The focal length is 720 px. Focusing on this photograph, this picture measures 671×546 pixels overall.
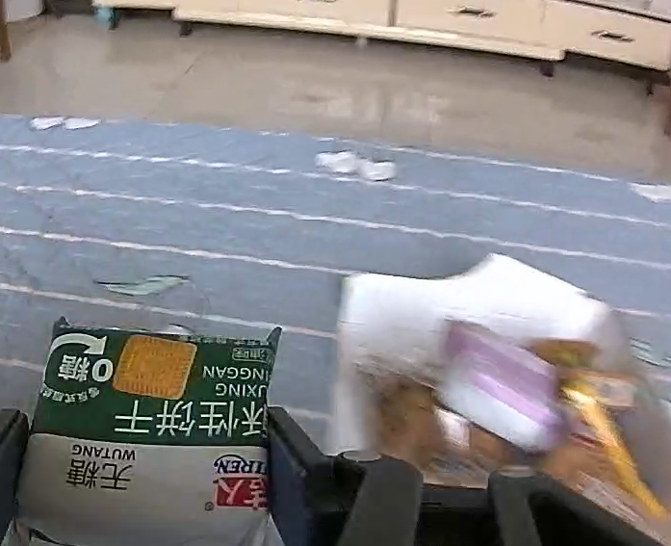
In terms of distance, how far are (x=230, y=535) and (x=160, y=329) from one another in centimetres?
29.7

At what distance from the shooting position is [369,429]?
35.1 cm

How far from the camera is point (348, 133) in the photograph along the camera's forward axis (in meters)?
1.915

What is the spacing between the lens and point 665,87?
252.8cm

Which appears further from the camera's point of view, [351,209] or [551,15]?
[551,15]

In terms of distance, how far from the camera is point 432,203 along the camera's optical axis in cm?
56.1

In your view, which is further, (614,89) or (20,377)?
(614,89)

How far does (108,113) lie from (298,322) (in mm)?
1629

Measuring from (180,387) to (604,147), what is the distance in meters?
2.146

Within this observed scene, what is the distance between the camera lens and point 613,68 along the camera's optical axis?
8.720 feet

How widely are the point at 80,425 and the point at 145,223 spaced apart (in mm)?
397

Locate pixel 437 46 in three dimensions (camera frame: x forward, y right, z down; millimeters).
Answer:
(2681, 423, -858)

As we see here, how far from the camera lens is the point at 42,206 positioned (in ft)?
1.652

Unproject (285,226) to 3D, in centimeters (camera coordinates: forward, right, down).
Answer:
(51.3, -3.6, -3.3)

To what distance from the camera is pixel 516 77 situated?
8.163 feet

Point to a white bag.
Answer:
[462, 308]

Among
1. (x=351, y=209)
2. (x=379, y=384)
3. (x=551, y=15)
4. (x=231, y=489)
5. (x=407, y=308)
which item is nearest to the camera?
(x=231, y=489)

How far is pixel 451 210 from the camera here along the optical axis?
1.825ft
